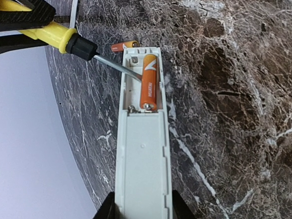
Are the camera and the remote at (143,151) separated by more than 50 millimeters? yes
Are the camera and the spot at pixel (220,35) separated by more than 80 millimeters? yes
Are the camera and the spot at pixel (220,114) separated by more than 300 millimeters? no
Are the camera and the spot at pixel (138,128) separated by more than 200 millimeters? no
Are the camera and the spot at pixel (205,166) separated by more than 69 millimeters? yes
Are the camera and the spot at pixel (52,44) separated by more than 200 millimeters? no
